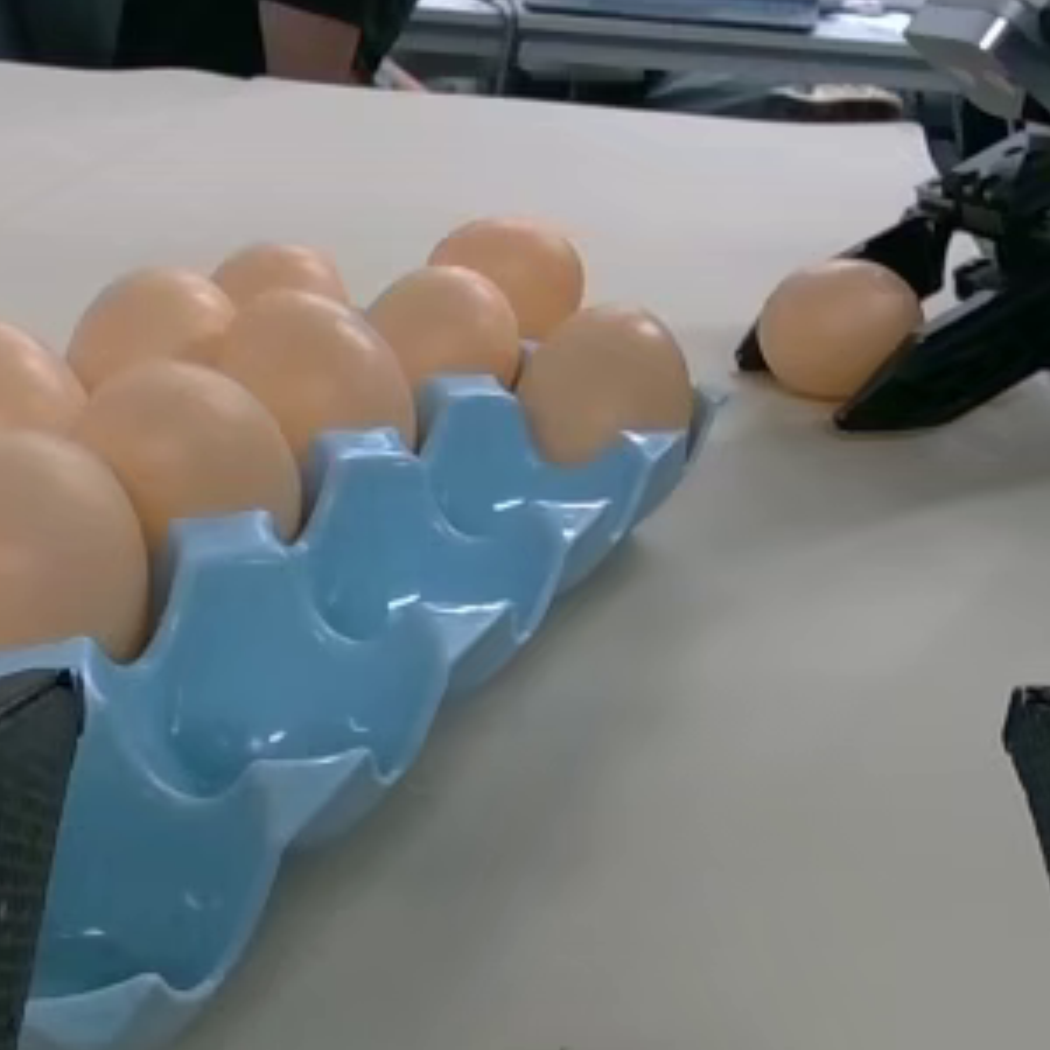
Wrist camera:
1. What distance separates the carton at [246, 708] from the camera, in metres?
about 0.213 m
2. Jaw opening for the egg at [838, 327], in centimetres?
about 4.2 cm
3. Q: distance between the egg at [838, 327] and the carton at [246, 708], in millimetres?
about 243 mm
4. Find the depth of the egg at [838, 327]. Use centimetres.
about 38.5 cm
